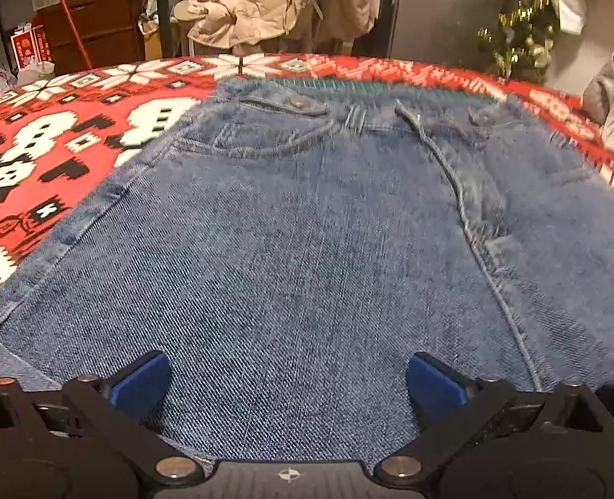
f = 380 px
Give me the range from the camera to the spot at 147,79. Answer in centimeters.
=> 37.1 cm
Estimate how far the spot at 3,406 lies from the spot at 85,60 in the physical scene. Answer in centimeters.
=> 176.7 cm
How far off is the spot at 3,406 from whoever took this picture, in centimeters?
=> 6.6 cm
